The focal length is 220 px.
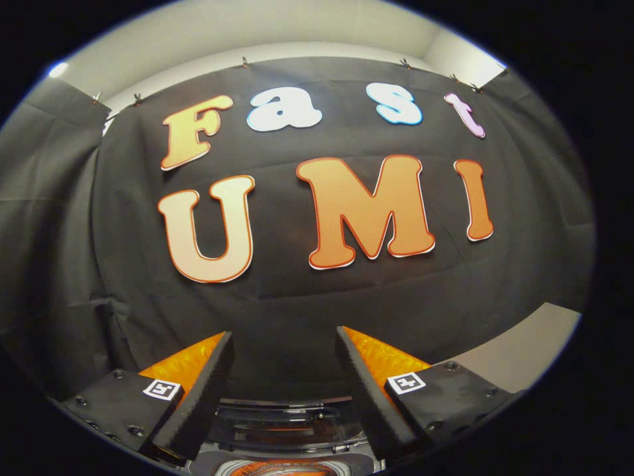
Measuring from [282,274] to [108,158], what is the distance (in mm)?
1130

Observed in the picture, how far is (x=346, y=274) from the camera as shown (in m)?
0.60

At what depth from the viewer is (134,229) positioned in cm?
60.6

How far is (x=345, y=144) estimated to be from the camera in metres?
0.67

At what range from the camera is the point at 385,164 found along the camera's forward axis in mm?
650

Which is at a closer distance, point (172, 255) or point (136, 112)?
point (172, 255)

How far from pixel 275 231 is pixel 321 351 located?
43.4 cm

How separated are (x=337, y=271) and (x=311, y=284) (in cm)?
8.3

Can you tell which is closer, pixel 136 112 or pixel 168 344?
pixel 168 344

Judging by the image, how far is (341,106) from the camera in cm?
70.1

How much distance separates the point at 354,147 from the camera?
0.66m

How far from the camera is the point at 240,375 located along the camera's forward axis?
0.55 metres

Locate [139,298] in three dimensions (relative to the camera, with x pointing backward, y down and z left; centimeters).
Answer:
(-56.7, 25.4, 64.0)

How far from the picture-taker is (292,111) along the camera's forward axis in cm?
69.7

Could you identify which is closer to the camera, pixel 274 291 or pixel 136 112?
pixel 274 291

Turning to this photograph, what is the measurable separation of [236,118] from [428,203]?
78.8 centimetres

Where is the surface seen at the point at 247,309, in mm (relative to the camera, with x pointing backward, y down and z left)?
(-578, 241, 199)
